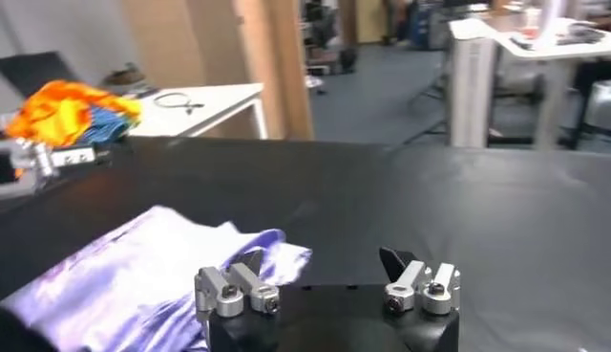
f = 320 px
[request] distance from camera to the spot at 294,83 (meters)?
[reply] 2.30 meters
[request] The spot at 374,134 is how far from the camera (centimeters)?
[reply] 276 centimeters
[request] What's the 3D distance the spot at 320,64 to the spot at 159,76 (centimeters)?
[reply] 321 centimeters
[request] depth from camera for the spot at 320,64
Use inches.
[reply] 202 inches
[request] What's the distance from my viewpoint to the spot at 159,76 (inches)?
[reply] 97 inches
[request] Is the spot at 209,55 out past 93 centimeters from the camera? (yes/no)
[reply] yes
